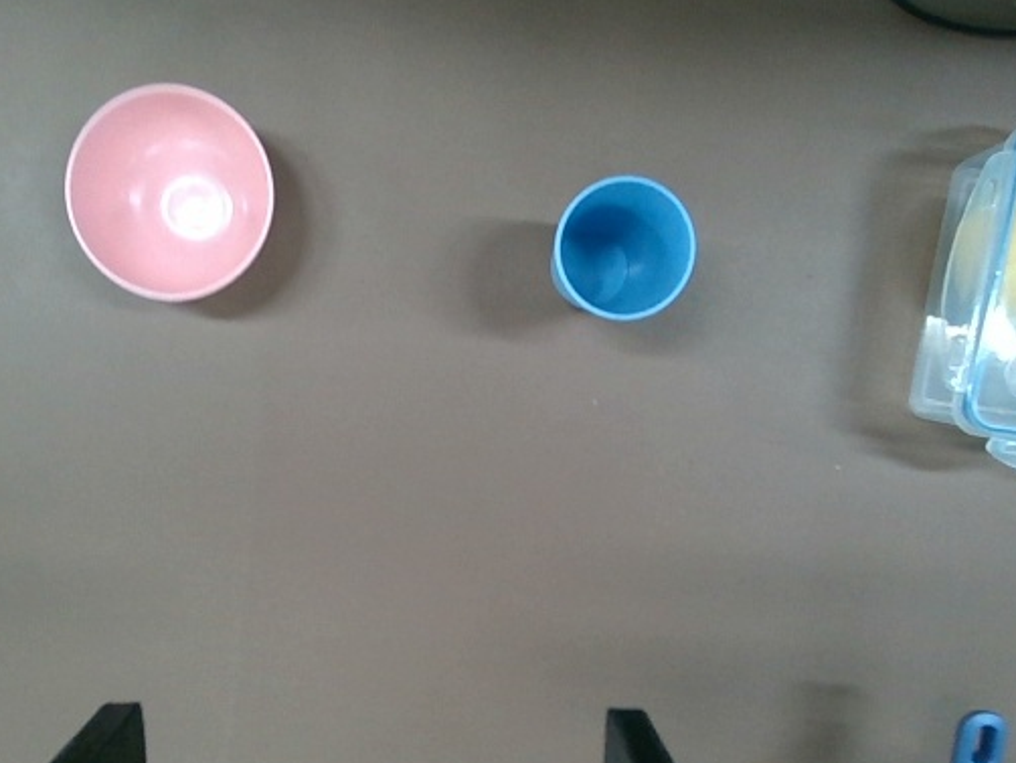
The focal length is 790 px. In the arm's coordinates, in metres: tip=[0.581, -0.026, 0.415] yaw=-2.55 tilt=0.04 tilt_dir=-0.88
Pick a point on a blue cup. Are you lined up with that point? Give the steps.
Blue cup: at (624, 235)
Spot straight below the gripper: (416, 478)
Gap right in the picture ~ 0.144 m
Gap up in the picture ~ 0.168 m
Picture right, in the arm's axes = (cos(yaw), sin(yaw)) = (cos(-2.55), sin(-2.55)) = (-0.830, -0.558)
Picture up, in the arm's axes = (-sin(yaw), cos(yaw)) = (0.558, -0.830)
Move = gap right * picture right + gap up * picture up = 0.144 * (-0.830, -0.558) + 0.168 * (0.558, -0.830) = (-0.026, -0.220) m
New position = tip + move = (0.581, -0.026) + (-0.026, -0.220) = (0.555, -0.246) m
Distance to move = sqrt((-0.026)**2 + (-0.220)**2) = 0.222 m
Lined up (within 0.02 m)? 0.222 >= 0.02, so no
